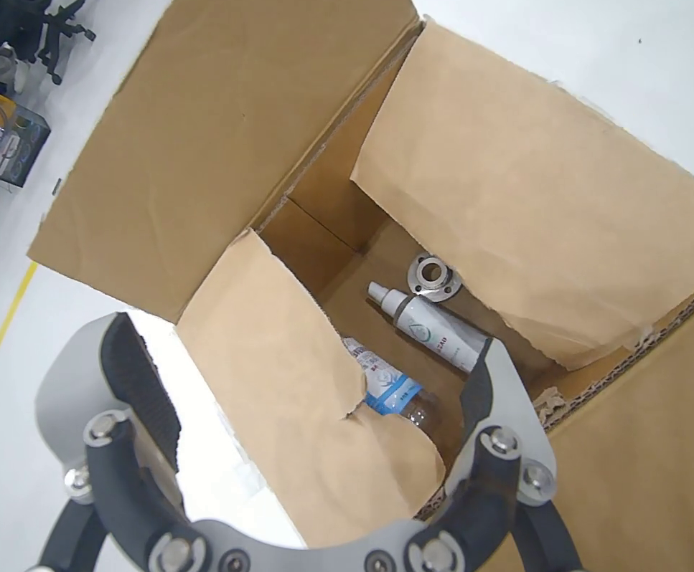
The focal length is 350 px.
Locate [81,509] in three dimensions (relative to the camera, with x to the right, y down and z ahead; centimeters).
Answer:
(-6.0, 5.0, 6.4)

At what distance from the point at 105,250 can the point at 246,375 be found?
13.4 centimetres

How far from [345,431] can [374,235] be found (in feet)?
0.783

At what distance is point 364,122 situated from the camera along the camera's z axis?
27.1 cm

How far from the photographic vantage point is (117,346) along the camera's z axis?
92 mm

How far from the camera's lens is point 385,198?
28.1cm

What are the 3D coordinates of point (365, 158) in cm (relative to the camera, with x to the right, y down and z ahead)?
(1.4, -10.0, 28.5)

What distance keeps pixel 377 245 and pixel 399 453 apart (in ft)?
0.818

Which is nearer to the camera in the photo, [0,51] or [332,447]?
[332,447]

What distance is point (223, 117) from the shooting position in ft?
0.728

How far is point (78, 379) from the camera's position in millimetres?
80

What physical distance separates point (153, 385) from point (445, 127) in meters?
0.232

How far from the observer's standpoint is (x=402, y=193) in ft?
0.883

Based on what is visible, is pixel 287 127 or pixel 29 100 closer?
pixel 287 127

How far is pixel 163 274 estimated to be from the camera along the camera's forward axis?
254 millimetres

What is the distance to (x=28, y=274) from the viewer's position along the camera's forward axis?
189.2cm

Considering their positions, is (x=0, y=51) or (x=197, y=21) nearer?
(x=197, y=21)
